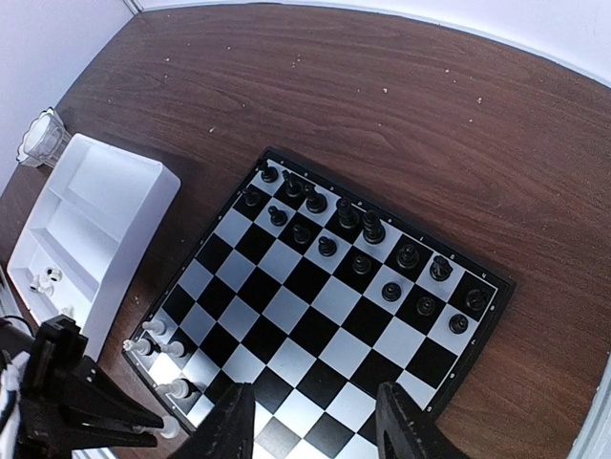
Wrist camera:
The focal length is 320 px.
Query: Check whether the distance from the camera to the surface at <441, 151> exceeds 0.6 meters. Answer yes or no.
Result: No
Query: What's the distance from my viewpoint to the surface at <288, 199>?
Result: Estimated at 31.2 centimeters.
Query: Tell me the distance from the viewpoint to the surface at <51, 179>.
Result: Roughly 41.7 centimeters from the viewpoint.
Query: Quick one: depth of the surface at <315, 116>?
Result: Depth: 36.4 centimeters.
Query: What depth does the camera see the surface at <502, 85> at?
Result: The surface at <502, 85> sits about 32.0 centimeters away.
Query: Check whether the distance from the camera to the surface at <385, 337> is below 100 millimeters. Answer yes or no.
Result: No
